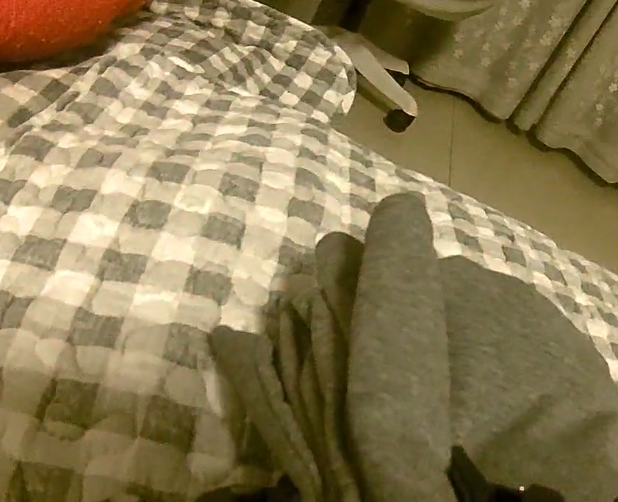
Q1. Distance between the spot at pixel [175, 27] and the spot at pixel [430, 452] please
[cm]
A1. roughly 42.6 centimeters

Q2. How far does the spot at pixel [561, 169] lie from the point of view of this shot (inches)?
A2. roughly 68.2 inches

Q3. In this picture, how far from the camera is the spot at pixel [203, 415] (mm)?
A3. roughly 172 millimeters

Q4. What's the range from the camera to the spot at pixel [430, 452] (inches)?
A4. roughly 4.4 inches

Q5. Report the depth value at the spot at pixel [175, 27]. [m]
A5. roughly 0.436 meters

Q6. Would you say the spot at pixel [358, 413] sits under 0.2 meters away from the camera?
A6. yep

